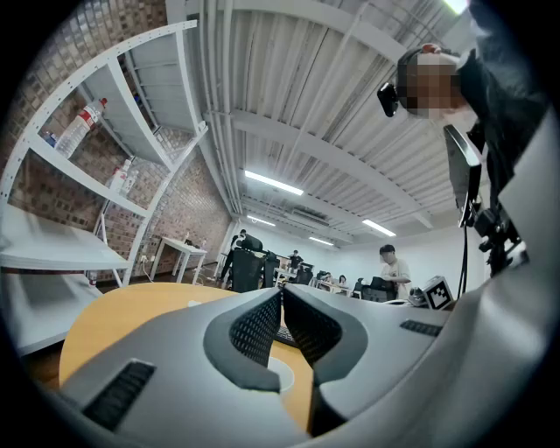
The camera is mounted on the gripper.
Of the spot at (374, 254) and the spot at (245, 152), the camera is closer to the spot at (245, 152).
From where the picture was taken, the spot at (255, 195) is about 4.2 m away.
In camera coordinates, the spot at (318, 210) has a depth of 3.4 m.
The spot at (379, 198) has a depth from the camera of 2.6 m.
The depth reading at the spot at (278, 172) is 2.9 m.
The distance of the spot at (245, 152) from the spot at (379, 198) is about 3.1 m.
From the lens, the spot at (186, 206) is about 2.1 m away.
